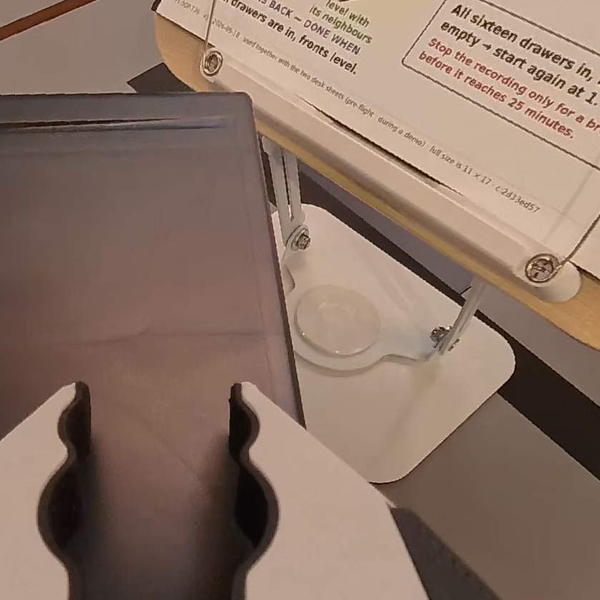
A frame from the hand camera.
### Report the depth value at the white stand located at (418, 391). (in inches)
17 in

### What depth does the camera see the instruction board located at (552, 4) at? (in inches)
12 in

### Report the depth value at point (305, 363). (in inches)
17 in

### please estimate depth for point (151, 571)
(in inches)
5 in

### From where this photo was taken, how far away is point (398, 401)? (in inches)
17 in

